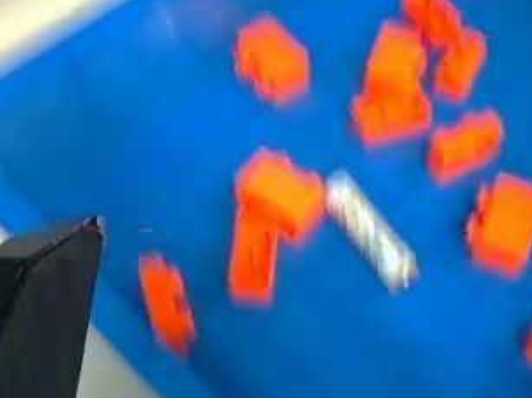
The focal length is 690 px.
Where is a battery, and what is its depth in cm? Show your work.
Location: (390, 256)
Opposite edges: (328, 178), (410, 283)
Span in pixels = √((410 - 328)² + (283 - 178)²) = 133 px
Real span ≈ 5.0 cm
Distance = focal length × real span / span in pixels = 690 × 5.0 / 133 = 25.9 cm
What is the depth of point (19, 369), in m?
0.071
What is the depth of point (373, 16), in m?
0.322
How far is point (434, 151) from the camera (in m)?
0.269
